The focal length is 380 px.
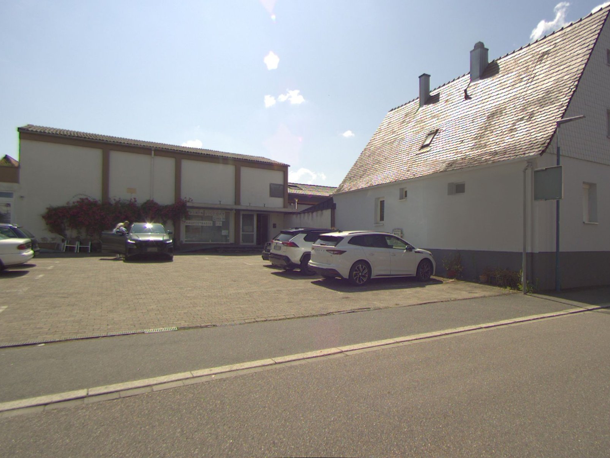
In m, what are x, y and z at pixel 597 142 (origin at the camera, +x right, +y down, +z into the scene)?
(10.00, -2.82, 12.48)

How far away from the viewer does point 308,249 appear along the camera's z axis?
1192 cm

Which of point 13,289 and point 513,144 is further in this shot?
point 513,144

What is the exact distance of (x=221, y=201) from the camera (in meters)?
25.6

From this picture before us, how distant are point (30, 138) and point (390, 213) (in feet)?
62.0

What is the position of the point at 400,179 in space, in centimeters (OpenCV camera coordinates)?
(416, -204, 1616)

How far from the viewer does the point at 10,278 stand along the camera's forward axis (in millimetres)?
10421

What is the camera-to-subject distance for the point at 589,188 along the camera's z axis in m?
12.4

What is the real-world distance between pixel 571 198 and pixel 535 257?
101 inches

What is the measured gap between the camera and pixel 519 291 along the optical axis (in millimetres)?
9951

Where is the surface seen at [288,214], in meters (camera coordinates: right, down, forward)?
(-1.15, -1.00, 26.84)

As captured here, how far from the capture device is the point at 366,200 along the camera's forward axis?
18.7 m

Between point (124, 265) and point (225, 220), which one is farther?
point (225, 220)

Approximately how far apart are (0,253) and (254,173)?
16953 mm

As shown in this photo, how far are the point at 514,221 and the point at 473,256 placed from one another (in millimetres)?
1964

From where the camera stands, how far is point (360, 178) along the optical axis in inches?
786

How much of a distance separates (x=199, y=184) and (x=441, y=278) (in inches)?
684

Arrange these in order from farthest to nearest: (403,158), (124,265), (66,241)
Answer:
(66,241), (403,158), (124,265)

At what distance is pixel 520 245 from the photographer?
10088 mm

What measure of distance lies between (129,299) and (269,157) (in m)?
24.2

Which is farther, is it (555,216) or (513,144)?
(513,144)

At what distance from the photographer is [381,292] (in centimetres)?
1003

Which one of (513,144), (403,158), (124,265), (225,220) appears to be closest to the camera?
(513,144)
